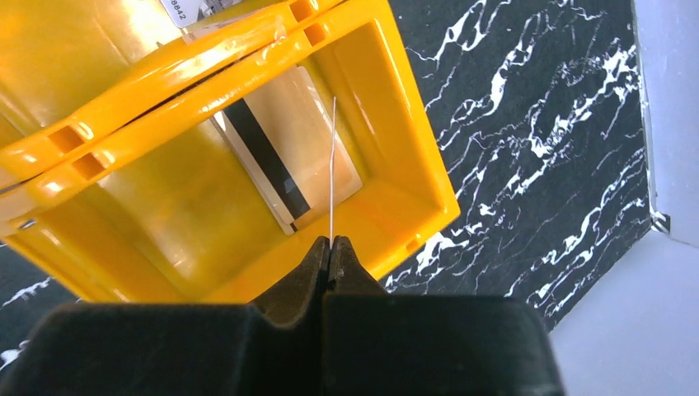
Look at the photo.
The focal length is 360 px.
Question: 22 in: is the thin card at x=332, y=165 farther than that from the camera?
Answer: no

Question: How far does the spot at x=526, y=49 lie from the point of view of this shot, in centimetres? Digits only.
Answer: 28.4

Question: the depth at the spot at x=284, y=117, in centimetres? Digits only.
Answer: 21.0

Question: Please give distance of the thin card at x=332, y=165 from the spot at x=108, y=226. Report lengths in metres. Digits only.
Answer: 0.129

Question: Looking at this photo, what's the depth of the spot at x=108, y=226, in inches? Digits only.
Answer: 7.3

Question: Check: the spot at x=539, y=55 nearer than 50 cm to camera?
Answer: yes

